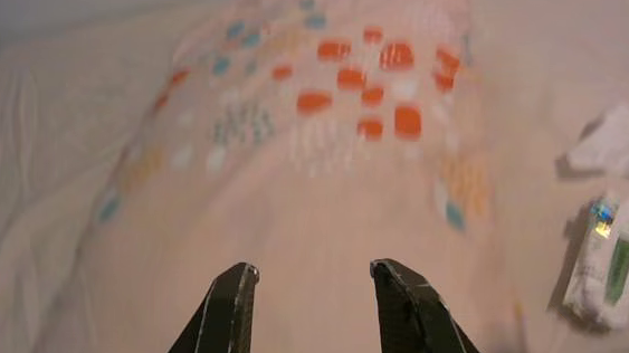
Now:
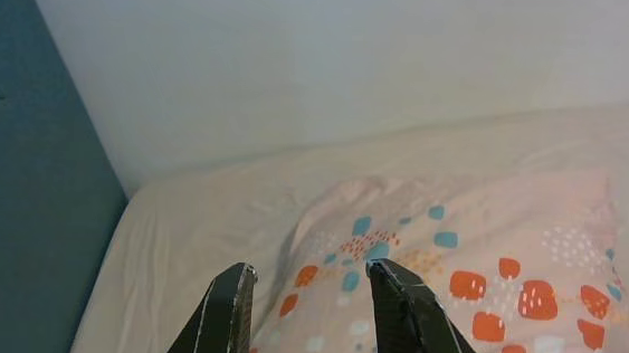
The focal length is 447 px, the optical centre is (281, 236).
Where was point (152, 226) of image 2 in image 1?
[15, 83]
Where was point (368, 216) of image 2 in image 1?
[241, 22]
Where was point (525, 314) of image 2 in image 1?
[385, 67]
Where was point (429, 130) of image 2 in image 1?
out of view
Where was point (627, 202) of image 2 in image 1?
[488, 24]
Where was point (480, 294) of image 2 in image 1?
[345, 56]
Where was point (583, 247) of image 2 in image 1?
[442, 23]
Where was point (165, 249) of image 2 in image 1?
[33, 104]
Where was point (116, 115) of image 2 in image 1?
out of view
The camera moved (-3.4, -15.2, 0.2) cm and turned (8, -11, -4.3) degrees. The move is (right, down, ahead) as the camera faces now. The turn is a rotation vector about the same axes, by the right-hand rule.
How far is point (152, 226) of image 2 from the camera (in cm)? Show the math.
Match in image 1: (15, 83)
Lens distortion: small
With the camera's turn undone = (15, 83) rotated by (-8, 11, 4.3) degrees = (136, 146)
Parallax in y = 146 - 226 = -80 px
Pixels from centre = 146 - 236 = -90 px
Depth = (focal length · move down - pixels from centre · move ahead) / parallax = (447 · (-15.2) - (-90) · 0.2) / (-80) = (-6794.4 - (-18)) / (-80) = -6776.4 / (-80) = 84.7 cm
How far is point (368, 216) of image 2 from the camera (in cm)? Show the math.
Match in image 1: (241, 22)
Lens distortion: small
With the camera's turn undone = (241, 22) rotated by (-8, 11, 4.3) degrees = (340, 95)
Parallax in y = 95 - 216 = -121 px
Pixels from centre = 95 - 236 = -141 px
Depth = (focal length · move down - pixels from centre · move ahead) / parallax = (447 · (-15.2) - (-141) · 0.2) / (-121) = (-6794.4 - (-28.2)) / (-121) = -6766.2 / (-121) = 55.9 cm
